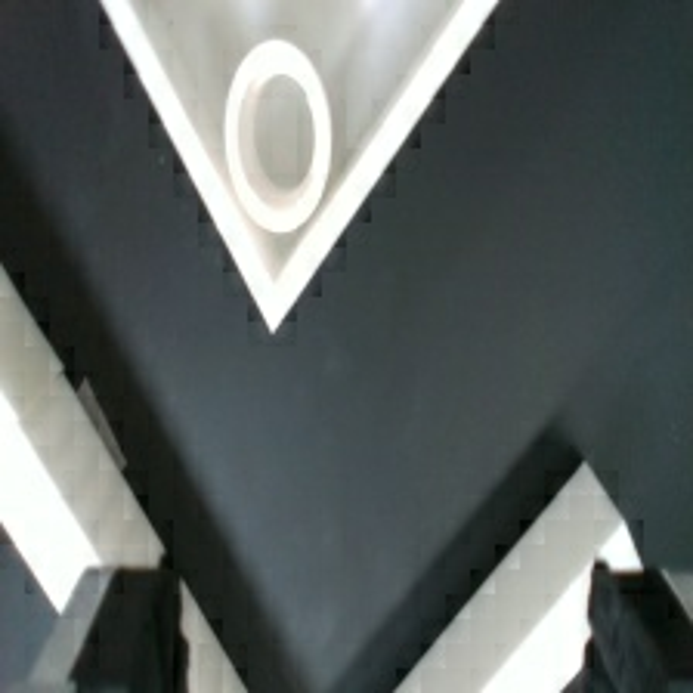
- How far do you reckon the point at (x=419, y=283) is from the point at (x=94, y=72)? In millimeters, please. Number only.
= 126
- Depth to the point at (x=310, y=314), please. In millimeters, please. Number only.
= 191
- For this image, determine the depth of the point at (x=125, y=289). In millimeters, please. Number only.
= 187
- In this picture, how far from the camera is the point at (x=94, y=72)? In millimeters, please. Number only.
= 174
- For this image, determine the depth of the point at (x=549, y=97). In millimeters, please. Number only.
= 181
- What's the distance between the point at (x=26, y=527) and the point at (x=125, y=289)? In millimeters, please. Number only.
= 58
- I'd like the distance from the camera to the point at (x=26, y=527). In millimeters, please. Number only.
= 174
